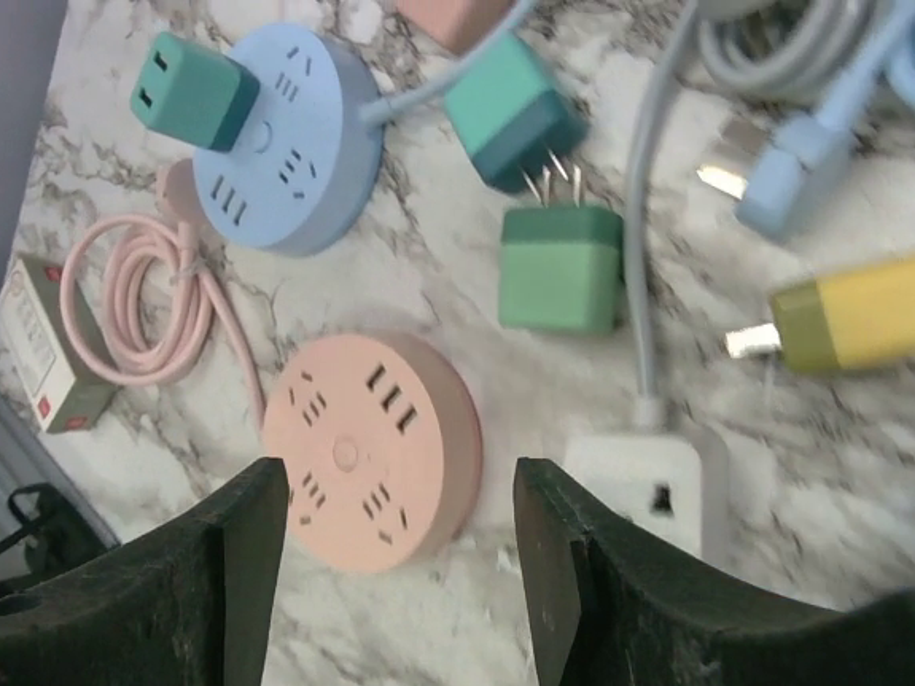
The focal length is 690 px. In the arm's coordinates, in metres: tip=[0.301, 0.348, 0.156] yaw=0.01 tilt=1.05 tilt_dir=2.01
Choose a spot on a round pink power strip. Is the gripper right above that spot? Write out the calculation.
Round pink power strip: pixel (369, 417)
Spot straight below the gripper: (597, 446)
Error right in the picture ≈ -0.104 m
Error up in the picture ≈ 0.011 m
Picture right, in the arm's axes = (cos(yaw), sin(yaw)) = (cos(0.01), sin(0.01)) = (1.000, 0.010)
Picture up, in the arm's axes = (-sin(yaw), cos(yaw)) = (-0.010, 1.000)
Move = error right × picture right + error up × picture up = -0.104 × (1.000, 0.010) + 0.011 × (-0.010, 1.000) = (-0.104, 0.010) m
Goal = tip + move = (0.301, 0.348) + (-0.104, 0.010) = (0.197, 0.358) m
Distance to move = √((-0.104)² + 0.010²) = 0.104 m
Lined up (within 0.02 m)? 0.104 ≥ 0.02, so no
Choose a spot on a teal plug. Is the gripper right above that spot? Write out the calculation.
Teal plug: pixel (196, 91)
Spot straight below the gripper: (597, 446)
Error right in the picture ≈ -0.173 m
Error up in the picture ≈ 0.161 m
Picture right, in the arm's axes = (cos(yaw), sin(yaw)) = (cos(0.01), sin(0.01)) = (1.000, 0.010)
Picture up, in the arm's axes = (-sin(yaw), cos(yaw)) = (-0.010, 1.000)
Move = error right × picture right + error up × picture up = -0.173 × (1.000, 0.010) + 0.161 × (-0.010, 1.000) = (-0.175, 0.159) m
Goal = tip + move = (0.301, 0.348) + (-0.175, 0.159) = (0.126, 0.507) m
Distance to move = √((-0.175)² + 0.159²) = 0.236 m
Lined up (within 0.02 m)? 0.236 ≥ 0.02, so no
